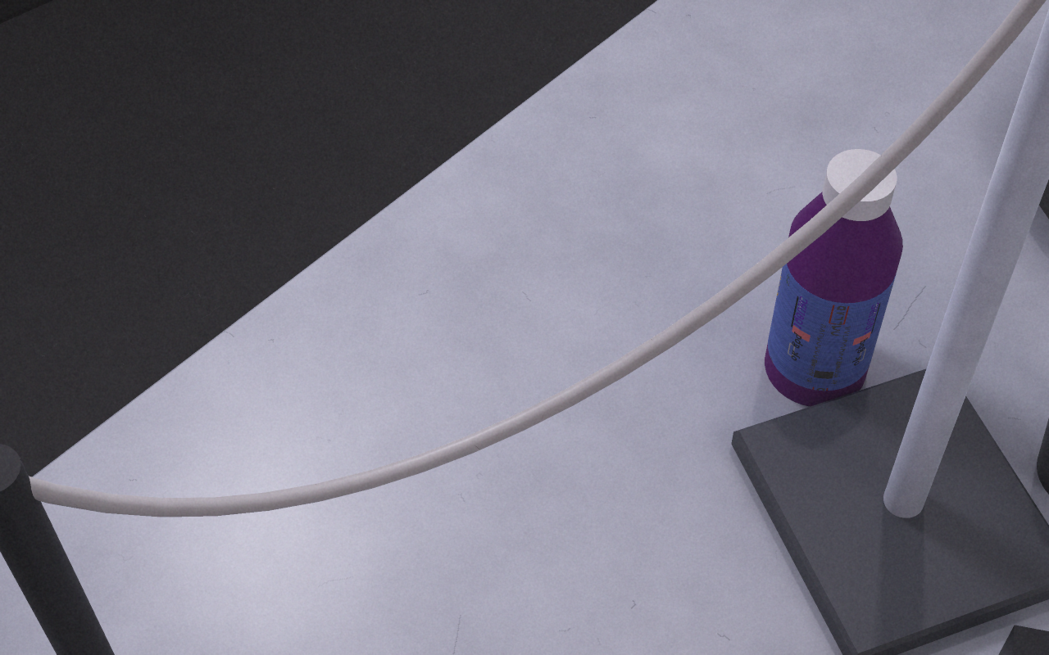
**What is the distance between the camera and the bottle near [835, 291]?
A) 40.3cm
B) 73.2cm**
B

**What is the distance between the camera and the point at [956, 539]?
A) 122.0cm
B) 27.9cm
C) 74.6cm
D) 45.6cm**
C

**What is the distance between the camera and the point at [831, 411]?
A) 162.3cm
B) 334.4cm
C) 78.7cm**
C

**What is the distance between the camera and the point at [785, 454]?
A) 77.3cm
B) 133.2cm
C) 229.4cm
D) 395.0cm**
A

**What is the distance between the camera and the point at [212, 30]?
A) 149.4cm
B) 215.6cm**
B

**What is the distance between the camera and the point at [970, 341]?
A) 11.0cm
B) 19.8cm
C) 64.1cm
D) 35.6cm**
C

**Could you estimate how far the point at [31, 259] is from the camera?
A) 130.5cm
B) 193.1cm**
B

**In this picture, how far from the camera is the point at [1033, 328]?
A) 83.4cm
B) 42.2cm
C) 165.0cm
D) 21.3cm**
A

